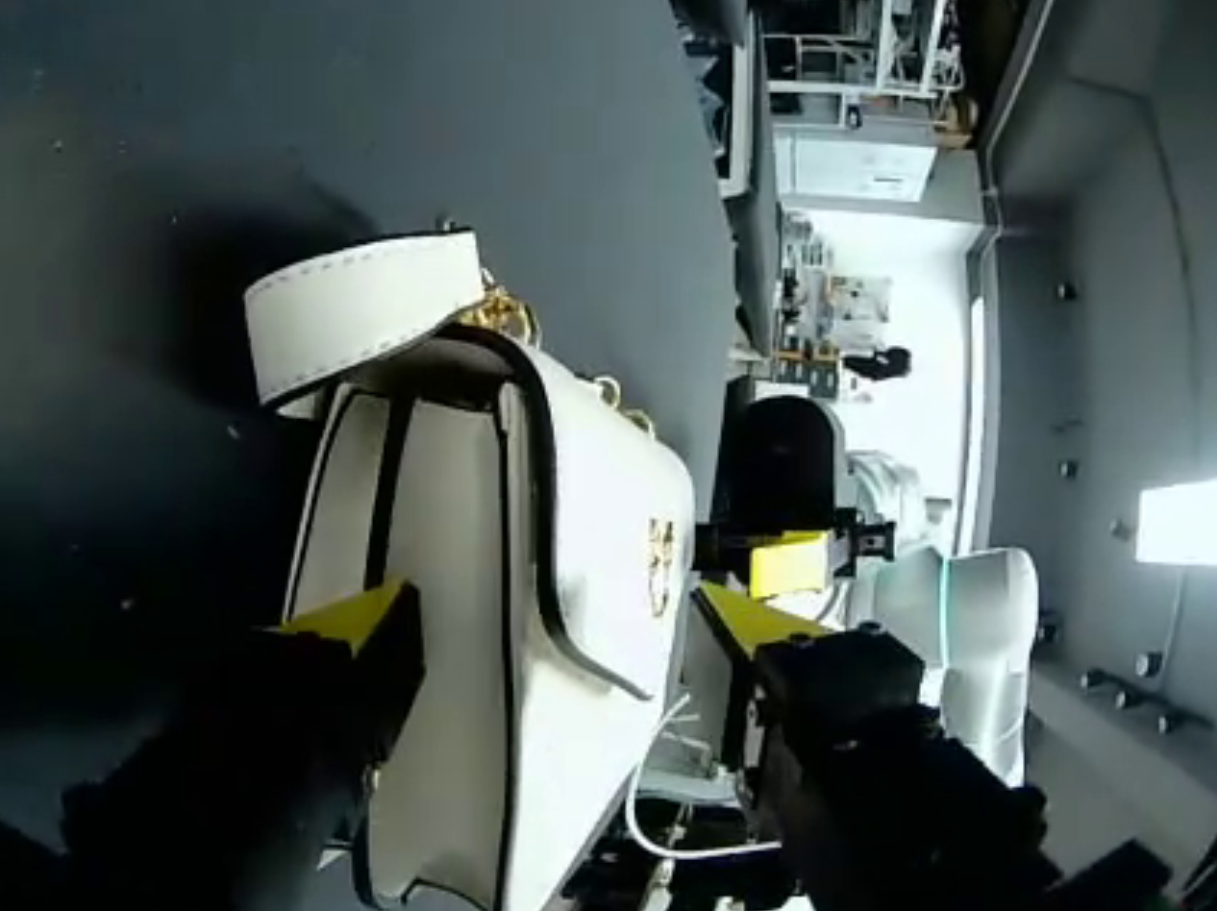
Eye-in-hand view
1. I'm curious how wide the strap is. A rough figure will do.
~17 millimeters
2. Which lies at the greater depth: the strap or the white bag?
The white bag
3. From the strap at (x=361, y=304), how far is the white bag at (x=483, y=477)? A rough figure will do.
~41 millimeters
